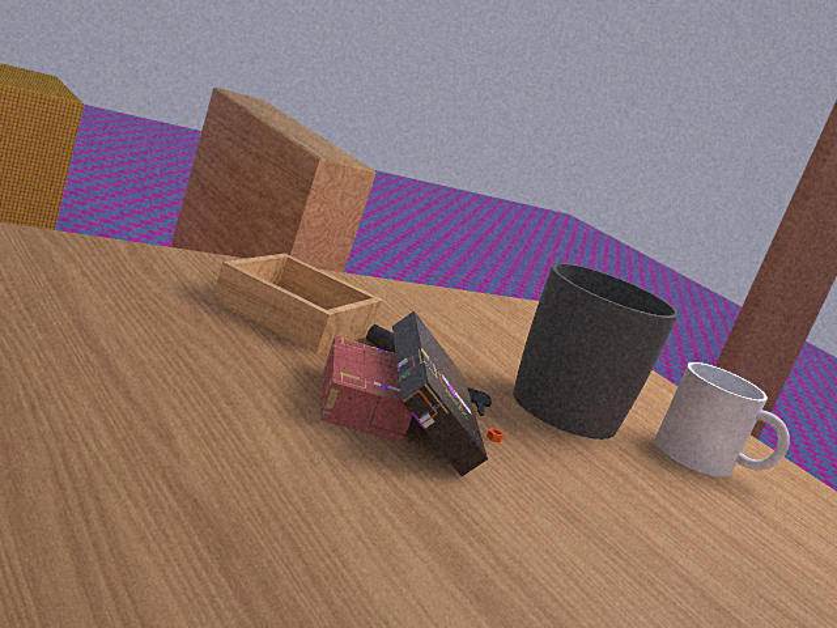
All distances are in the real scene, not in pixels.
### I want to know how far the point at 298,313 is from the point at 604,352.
27.8 centimeters

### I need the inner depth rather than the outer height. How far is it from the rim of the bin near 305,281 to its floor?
3.1 centimeters

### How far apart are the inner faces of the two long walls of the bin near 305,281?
9.3 centimeters

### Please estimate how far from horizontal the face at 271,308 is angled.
90 deg

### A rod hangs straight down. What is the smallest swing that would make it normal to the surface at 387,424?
90 deg

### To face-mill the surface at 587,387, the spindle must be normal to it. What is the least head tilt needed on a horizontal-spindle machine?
5 deg

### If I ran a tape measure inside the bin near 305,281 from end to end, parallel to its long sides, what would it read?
10.6 centimeters

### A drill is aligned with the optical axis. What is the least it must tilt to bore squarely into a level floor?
74 deg

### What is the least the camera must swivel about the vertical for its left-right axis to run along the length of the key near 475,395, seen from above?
87 deg

